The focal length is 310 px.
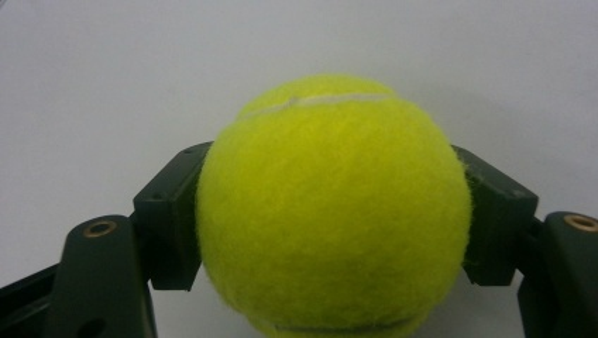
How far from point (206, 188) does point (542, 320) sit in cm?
7.8

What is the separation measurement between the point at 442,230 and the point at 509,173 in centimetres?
5.8

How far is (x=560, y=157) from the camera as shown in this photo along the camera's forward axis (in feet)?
0.334

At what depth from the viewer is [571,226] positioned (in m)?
0.067

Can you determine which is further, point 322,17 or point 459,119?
point 322,17

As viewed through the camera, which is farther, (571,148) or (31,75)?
(31,75)

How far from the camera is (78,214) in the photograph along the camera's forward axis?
14.9 cm

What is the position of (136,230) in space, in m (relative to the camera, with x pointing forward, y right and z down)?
(0.072, -0.038, 0.015)

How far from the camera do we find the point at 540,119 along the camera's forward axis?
0.349ft

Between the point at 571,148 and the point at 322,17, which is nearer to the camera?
the point at 571,148

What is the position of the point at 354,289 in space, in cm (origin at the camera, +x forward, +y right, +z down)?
(6.2, 1.1, 2.4)

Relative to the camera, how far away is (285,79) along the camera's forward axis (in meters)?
0.138

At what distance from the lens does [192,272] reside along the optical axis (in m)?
0.077

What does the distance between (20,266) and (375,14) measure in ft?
0.681

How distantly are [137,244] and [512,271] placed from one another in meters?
0.090

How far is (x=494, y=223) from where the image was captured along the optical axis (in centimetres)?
7.2

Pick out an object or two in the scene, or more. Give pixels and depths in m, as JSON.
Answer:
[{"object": "yellow-green tennis ball", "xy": [332, 211], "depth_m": 0.059}]

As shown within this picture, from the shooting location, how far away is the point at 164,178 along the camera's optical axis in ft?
0.263
